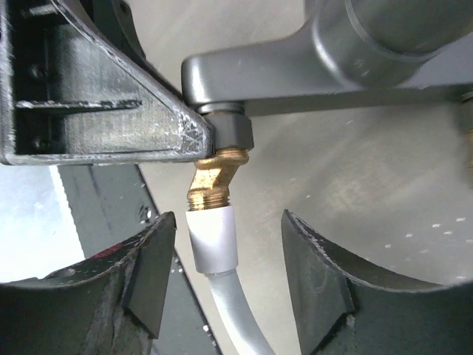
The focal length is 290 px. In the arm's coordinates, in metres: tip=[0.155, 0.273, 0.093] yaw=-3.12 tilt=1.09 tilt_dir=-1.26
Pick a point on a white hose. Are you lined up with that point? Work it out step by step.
White hose: at (212, 232)
Where the gripper would land, going straight down: (229, 219)
Gap right in the image ~ 0.005 m, after correcting for the viewing angle (in raw pixels, the point is left of the landing spot)
Gap up in the image ~ -0.006 m
Image right, in the arm's axes = (cos(yaw), sin(yaw)) = (cos(-3.12), sin(-3.12)) = (-1.000, -0.022)
Image up, in the arm's axes = (-sin(yaw), cos(yaw)) = (0.022, -1.000)
Move = gap right * image right + gap up * image up = 0.005 * (-1.000, -0.022) + (-0.006) * (0.022, -1.000) = (-0.005, 0.006) m
Target = tip + move = (0.155, 0.273) + (-0.005, 0.006) = (0.150, 0.279) m
Length of the move = sqrt((-0.005)**2 + 0.006**2) = 0.008 m
Lined up (within 0.02 m)? 0.008 < 0.02, so yes
